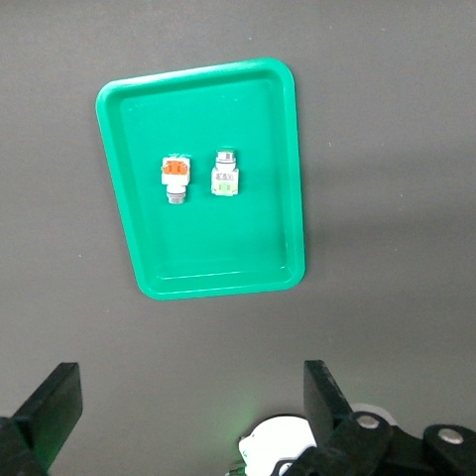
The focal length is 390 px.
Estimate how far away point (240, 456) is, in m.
0.78
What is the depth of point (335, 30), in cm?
48.5
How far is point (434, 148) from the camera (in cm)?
53.0
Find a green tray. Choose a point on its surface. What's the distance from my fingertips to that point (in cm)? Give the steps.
Where the fingertips would meet: pixel (194, 387), depth ≈ 16.4 cm
Green tray: pixel (211, 245), depth ≈ 60.9 cm
Ahead = object depth - fingertip depth = 60.9 - 16.4 = 44.5 cm
Right of the fingertips ≈ 0.0 cm
Down from the fingertips ≈ -5.7 cm
Distance = √(ahead² + right² + down²) = √(44.5² + 0.0² + (-5.7)²) = 44.9 cm
